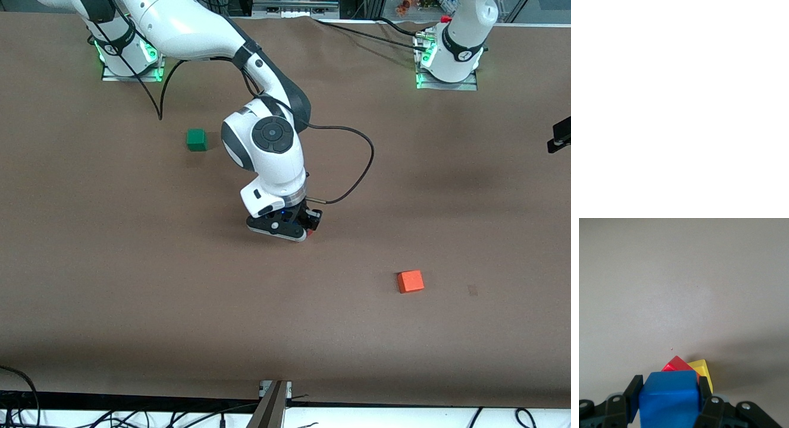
> Report the depth value at the point at (731, 308). Answer in centimeters. No need to be exact.
28
> farther from camera: the point at (783, 359) or the blue block at (668, 397)?
point at (783, 359)
> Let me know the depth of the point at (670, 355). Answer in centimeters. No need to be exact.
29
> How far is the point at (742, 236) from me, looking through this camera, in centimeters? No need to be exact.
28
> I'd like the distance from the camera to the point at (625, 240). Answer in centimeters. No need to be exact.
31
> Estimate how far the blue block at (668, 397) lies from the point at (670, 355) in the physical scene. Answer in centimeters. No need to be exact.
17
> Determine whether the point at (710, 286) is positioned at a distance of less than 20 centimetres from the camera.
no
